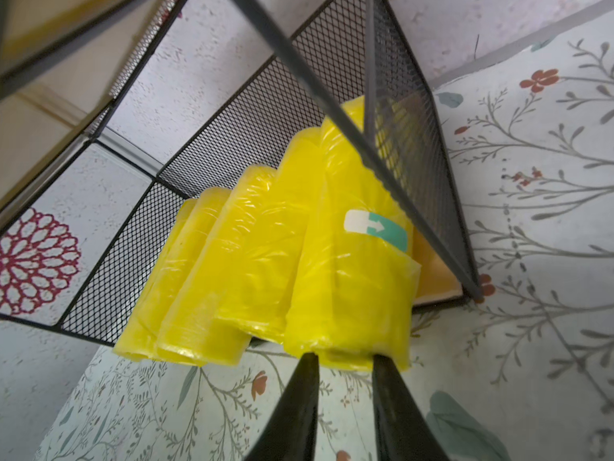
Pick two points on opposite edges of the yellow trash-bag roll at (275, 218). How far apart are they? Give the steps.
Physical size ≈ 12.7 cm
Endpoints: (248, 333), (296, 134)
Size in pixels = √((296 − 248)² + (333 − 134)²) = 205 px
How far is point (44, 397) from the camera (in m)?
0.446
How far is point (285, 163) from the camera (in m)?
0.187
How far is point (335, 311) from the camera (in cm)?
9.0
